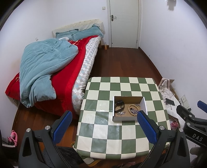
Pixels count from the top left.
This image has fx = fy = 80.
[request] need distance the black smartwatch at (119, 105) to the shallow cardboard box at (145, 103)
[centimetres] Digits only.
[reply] 15.5
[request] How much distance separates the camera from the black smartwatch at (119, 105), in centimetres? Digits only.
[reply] 47.4
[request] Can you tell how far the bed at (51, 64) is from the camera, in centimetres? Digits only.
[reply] 58.6
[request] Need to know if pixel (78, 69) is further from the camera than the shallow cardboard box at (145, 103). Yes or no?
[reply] yes
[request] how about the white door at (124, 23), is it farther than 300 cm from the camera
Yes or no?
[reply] no
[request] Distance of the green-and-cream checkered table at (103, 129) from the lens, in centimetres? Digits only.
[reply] 38.2
